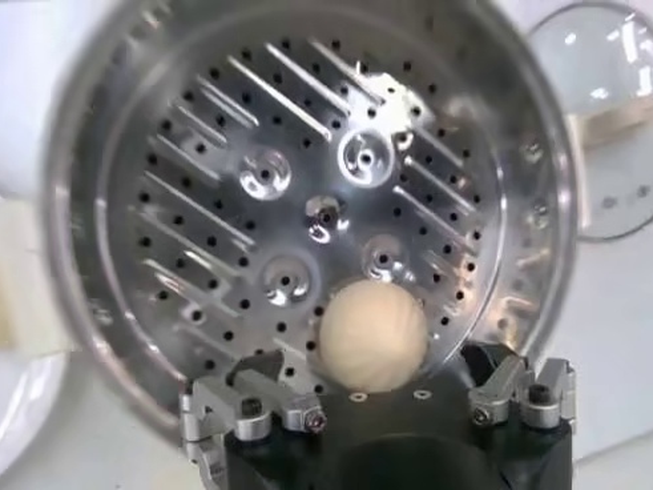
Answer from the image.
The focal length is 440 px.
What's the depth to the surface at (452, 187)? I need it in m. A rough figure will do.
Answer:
0.33
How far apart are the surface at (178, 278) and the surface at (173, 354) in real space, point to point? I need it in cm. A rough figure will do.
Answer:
5
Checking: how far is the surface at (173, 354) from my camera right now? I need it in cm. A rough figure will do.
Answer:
29
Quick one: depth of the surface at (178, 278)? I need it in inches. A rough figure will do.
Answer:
11
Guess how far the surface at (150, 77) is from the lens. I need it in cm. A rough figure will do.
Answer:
28
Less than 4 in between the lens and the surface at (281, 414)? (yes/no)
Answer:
No.
